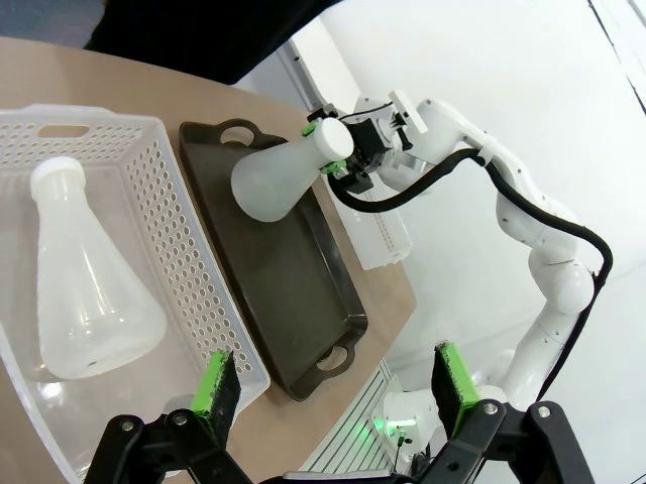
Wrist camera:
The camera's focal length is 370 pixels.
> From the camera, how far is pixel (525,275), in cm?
154.4 cm
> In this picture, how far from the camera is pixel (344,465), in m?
0.703 m
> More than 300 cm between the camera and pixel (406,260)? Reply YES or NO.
NO
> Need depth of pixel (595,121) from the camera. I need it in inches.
46.8 in
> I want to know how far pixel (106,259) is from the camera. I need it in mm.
246 mm
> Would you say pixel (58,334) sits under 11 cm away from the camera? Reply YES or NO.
NO
